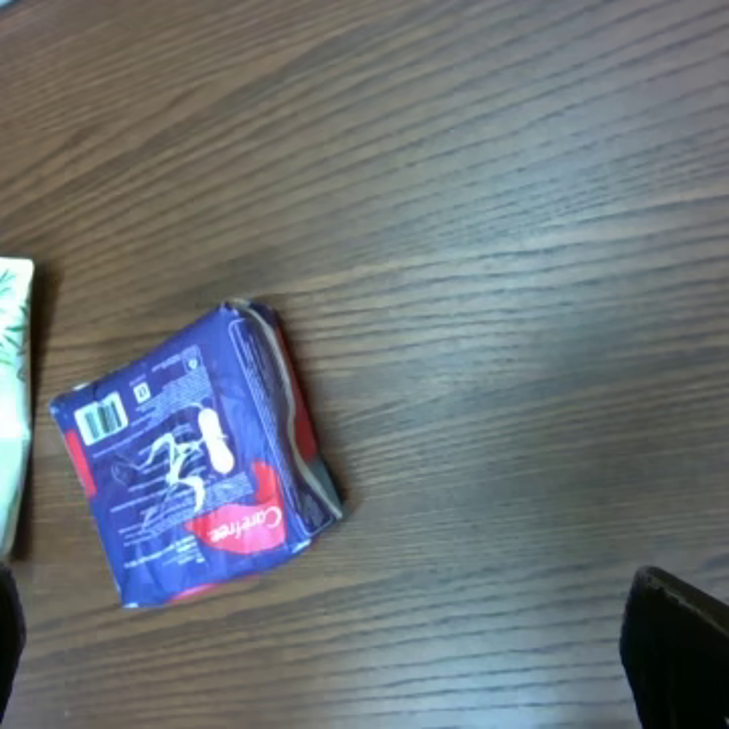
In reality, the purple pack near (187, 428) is 124 mm wide.
